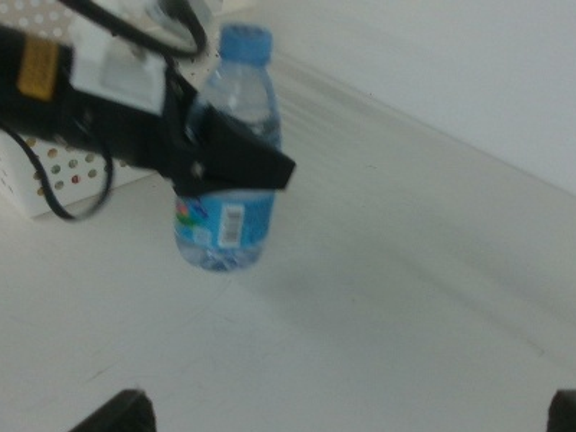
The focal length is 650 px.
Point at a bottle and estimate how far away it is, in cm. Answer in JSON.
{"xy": [222, 218], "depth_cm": 40.1}
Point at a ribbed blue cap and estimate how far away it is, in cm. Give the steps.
Pixel: (244, 38)
Edge pixels: (221, 39), (271, 48)
Apparent span = √((271 − 221)² + (48 − 39)²) = 51 px
Actual span ≈ 2.8 cm
Distance from the camera = focal length × actual span / apparent span = 650 × 2.8 / 51 = 35.7 cm
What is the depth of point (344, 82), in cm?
83.8
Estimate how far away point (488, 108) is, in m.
0.705
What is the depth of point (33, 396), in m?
0.436
